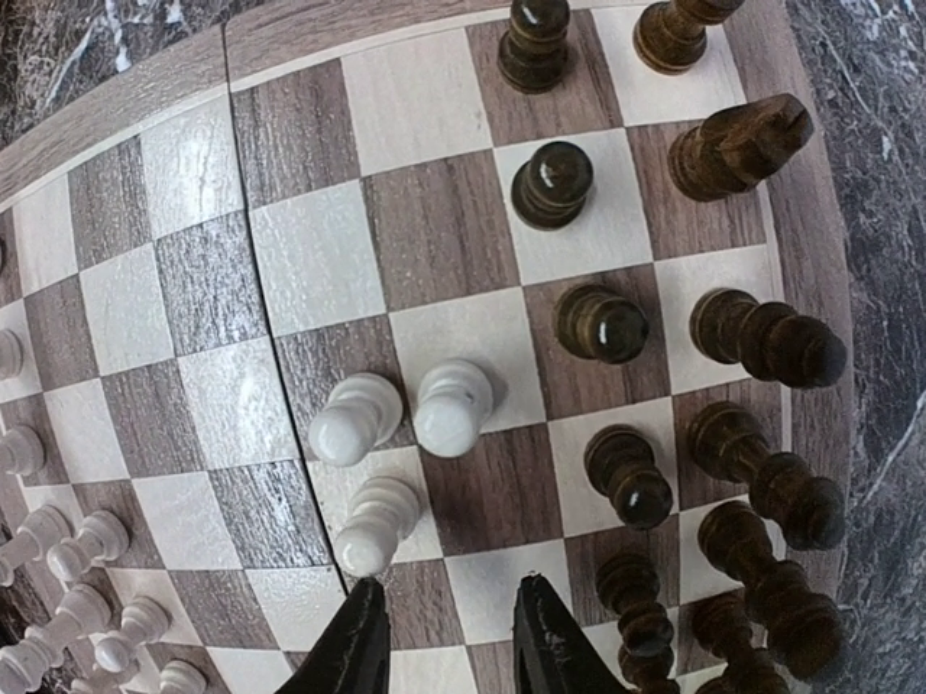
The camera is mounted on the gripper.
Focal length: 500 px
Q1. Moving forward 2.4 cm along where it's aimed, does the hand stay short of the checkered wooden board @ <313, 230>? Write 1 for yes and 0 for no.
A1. 1

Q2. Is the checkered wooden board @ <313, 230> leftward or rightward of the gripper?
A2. Looks like left.

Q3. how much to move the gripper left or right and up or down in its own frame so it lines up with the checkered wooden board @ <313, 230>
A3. It's 3.1 cm left and 6.5 cm up in the gripper's frame.

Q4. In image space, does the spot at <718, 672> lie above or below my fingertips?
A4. In the frame, the spot at <718, 672> is below the fingertips.

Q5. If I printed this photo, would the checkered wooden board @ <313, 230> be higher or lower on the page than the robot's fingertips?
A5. In the photo, the checkered wooden board @ <313, 230> appears higher than the robot's fingertips.

